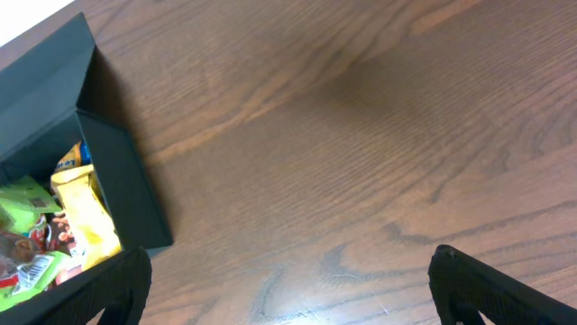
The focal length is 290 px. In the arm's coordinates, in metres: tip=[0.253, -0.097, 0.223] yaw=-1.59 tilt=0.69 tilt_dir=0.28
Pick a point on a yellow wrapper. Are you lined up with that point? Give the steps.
Yellow wrapper: pixel (75, 185)
Going straight down, the gripper lands at: (337, 240)
Gap right in the image ≈ -0.278 m
Gap up in the image ≈ 0.056 m
Image right, in the arm's axes = (cos(yaw), sin(yaw)) = (cos(-1.59), sin(-1.59)) = (-0.019, -1.000)
Image up, in the arm's axes = (-sin(yaw), cos(yaw)) = (1.000, -0.019)
Move = gap right × image right + gap up × image up = -0.278 × (-0.019, -1.000) + 0.056 × (1.000, -0.019) = (0.061, 0.277) m
Target = tip + move = (0.253, -0.097) + (0.061, 0.277) = (0.314, 0.180) m
Distance to move = √(0.061² + 0.277²) = 0.284 m
Lined up (within 0.02 m)? 0.284 ≥ 0.02, so no
